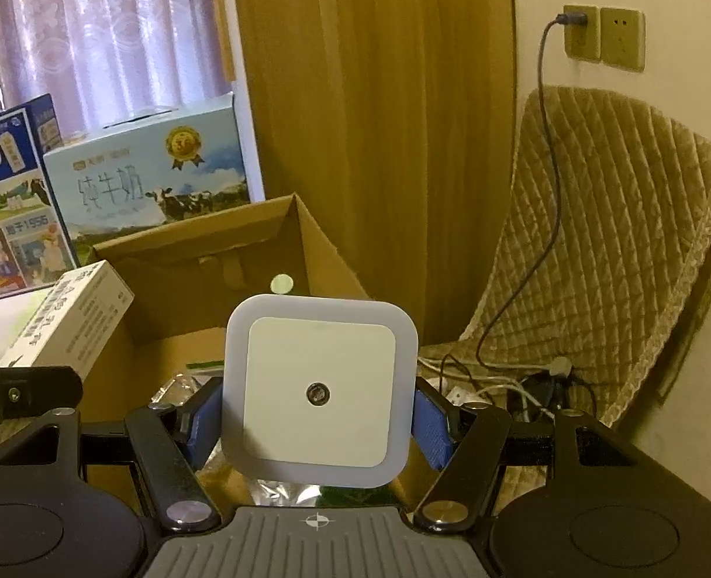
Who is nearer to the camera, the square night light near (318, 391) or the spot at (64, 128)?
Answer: the square night light near (318, 391)
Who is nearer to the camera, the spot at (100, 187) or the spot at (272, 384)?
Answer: the spot at (272, 384)
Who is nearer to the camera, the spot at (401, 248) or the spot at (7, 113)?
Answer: the spot at (7, 113)
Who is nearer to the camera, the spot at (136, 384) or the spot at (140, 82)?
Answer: the spot at (136, 384)
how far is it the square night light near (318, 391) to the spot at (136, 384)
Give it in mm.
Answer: 337 mm
